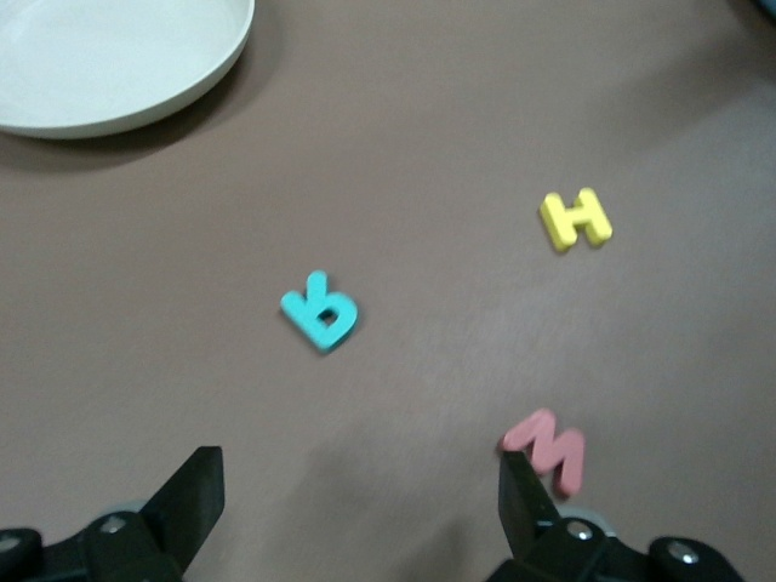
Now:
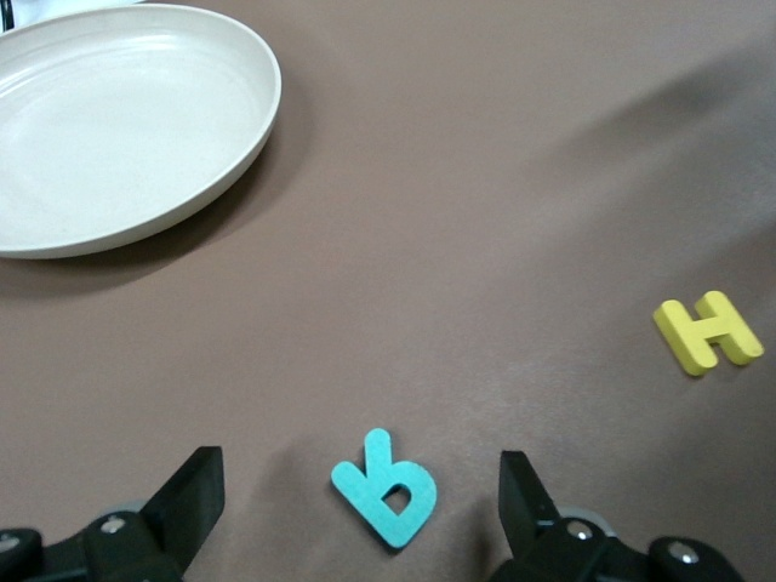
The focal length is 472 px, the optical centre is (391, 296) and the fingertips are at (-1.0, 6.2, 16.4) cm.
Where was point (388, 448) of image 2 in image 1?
[325, 284]
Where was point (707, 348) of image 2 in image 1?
[572, 230]
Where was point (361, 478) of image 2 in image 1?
[303, 302]
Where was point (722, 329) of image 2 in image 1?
[585, 216]
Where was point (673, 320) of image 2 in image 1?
[551, 209]
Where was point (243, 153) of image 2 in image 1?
[222, 59]
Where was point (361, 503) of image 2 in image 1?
[302, 318]
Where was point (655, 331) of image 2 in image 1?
[537, 217]
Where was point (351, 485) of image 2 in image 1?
[295, 307]
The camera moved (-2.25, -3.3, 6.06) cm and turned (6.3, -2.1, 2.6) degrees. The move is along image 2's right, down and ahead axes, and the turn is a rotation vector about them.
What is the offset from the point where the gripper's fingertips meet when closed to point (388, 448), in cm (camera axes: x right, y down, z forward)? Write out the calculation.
Match in image 1: (325, 284)
Lens distortion: small
Without the rotation = (325, 284) rotated by (-6.3, 2.1, -2.6) degrees = (343, 339)
Shift in y = 339 - 448 = -109 px
Pixels from centre = 339 - 296 = 43 px
Depth = (focal length * move down - pixels from centre * move ahead) / shift = (472 * (-3.3) - 43 * 6.06) / (-109) = (-1557.6 - 260.58) / (-109) = -1818.18 / (-109) = 16.7 cm
Right of the camera = (x - centre x) * depth / focal length = (388 - 391) * 16.7 / 472 = -0.1 cm
Down from the camera = (y - centre y) * depth / focal length = (448 - 296) * 16.7 / 472 = 5.4 cm
Offset = (right, down, depth) - fingertips = (-0.1, 5.4, 16.7) - (-1.0, 6.2, 16.4) = (0.9, -0.8, 0.3) cm
Between the fingers? yes
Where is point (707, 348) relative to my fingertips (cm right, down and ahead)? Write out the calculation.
Match in image 1: (572, 230)
Lens distortion: small
Without the rotation = (572, 230) rotated by (-6.3, 2.1, -2.6) degrees = (588, 273)
Shift in x = 588 - 707 = -119 px
Pixels from centre = 588 - 391 = 197 px
Depth = (focal length * move right - pixels from centre * move ahead) / shift = (472 * (-2.25) - 197 * 6.06) / (-119) = (-1062 - 1193.82) / (-119) = -2255.82 / (-119) = 19.0 cm
Right of the camera = (x - centre x) * depth / focal length = (707 - 391) * 19.0 / 472 = 12.7 cm
Down from the camera = (y - centre y) * depth / focal length = (348 - 296) * 19.0 / 472 = 2.1 cm
Offset = (right, down, depth) - fingertips = (12.7, 2.1, 19.0) - (-1.0, 6.2, 16.4) = (13.7, -4.1, 2.6) cm
Between the fingers? no
